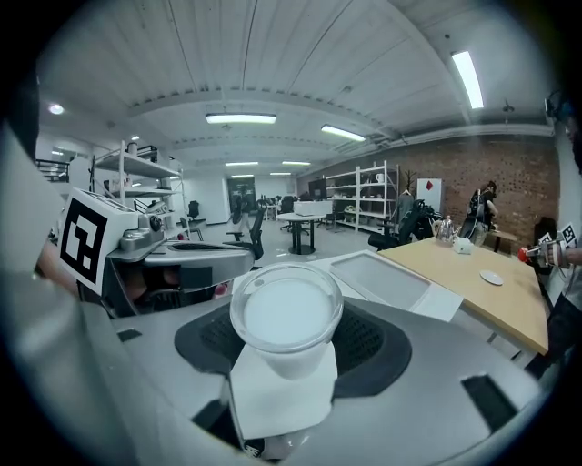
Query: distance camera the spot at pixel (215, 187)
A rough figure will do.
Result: I'd say 226 in.
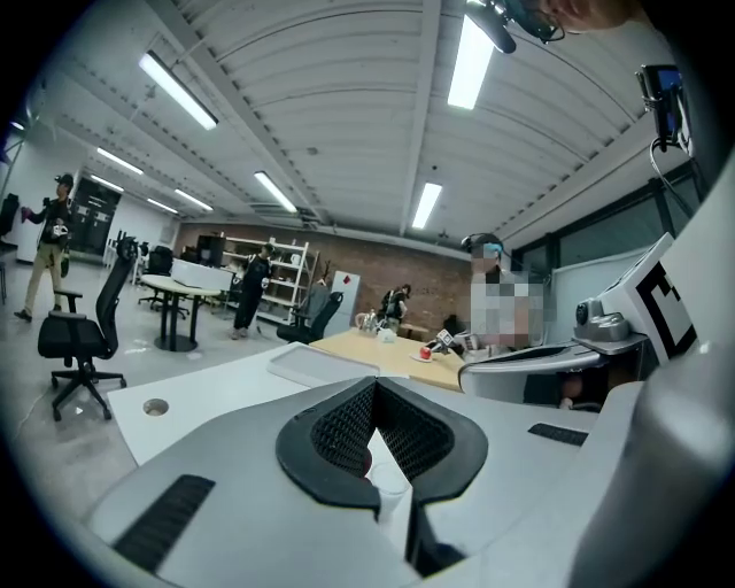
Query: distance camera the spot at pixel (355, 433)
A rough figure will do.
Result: I'd say 3 in.
